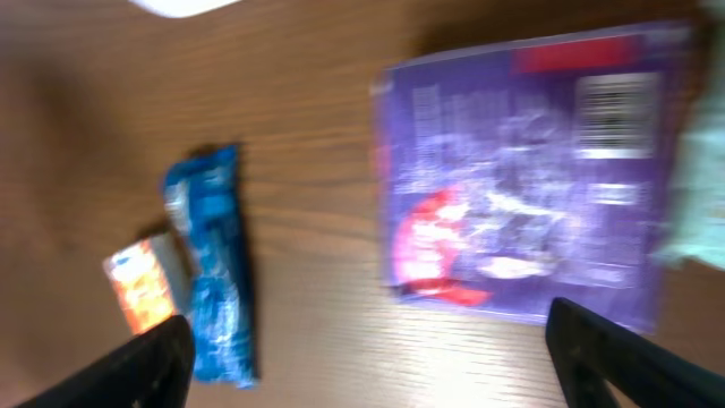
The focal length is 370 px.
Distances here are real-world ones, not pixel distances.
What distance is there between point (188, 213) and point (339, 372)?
0.528ft

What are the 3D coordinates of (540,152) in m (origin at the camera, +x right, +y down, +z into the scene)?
(0.076, -0.021, 0.153)

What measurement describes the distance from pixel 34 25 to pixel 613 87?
0.458 meters

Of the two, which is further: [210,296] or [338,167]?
[210,296]

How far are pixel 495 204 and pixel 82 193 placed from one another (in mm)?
378

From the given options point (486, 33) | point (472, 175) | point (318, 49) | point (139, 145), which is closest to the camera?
point (472, 175)

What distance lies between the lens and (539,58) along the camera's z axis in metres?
0.149

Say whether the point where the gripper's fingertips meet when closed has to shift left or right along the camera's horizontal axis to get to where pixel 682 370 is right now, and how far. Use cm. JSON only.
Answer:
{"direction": "right", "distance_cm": 5.3}

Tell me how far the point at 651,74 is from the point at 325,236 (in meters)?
0.197

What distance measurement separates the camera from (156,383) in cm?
8.1

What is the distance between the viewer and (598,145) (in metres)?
0.146

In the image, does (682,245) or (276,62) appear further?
(276,62)

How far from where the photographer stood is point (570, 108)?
14.7 centimetres

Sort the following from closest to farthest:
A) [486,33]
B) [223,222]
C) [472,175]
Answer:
[472,175], [486,33], [223,222]

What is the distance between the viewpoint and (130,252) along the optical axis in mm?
293

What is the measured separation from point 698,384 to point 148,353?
0.323ft

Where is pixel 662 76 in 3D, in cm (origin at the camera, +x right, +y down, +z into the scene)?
(11.4, -4.7, 13.7)

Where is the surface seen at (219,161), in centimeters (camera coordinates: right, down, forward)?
(-10.0, -2.9, 26.2)

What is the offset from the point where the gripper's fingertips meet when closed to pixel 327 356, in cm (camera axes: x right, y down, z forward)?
(-2.4, 8.2, 18.4)

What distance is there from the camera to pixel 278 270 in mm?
283

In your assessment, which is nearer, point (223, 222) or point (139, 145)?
point (223, 222)

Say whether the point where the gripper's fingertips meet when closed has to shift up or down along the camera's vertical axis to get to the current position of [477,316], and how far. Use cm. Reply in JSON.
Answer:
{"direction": "down", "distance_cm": 3.7}

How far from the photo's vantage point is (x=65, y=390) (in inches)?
2.40

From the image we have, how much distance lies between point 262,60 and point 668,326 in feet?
0.963

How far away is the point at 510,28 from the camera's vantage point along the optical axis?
199mm

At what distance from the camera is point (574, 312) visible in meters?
0.083

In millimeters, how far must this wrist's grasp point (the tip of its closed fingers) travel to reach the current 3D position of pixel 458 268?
94
